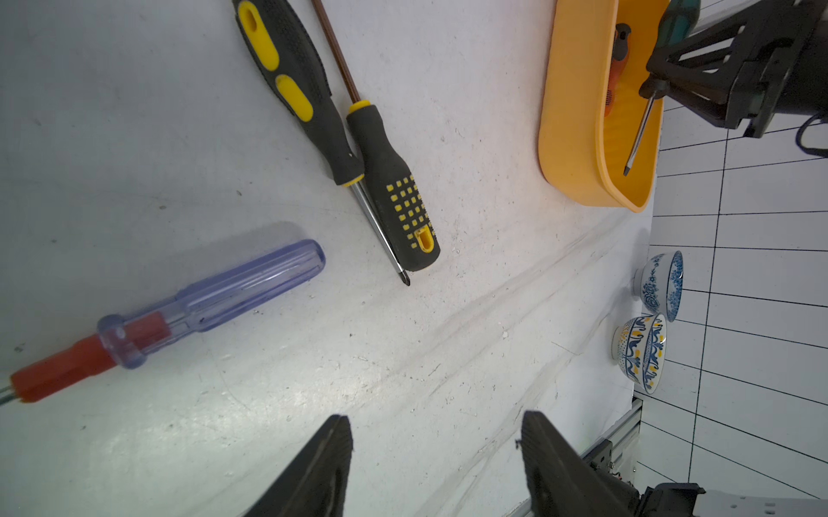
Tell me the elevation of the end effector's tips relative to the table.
about 92 millimeters

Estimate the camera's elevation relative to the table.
about 160 millimeters

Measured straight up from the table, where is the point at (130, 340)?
about 16 millimeters

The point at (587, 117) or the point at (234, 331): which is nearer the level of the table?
the point at (234, 331)

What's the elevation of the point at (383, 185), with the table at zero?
about 21 millimeters

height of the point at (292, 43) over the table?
about 26 millimeters

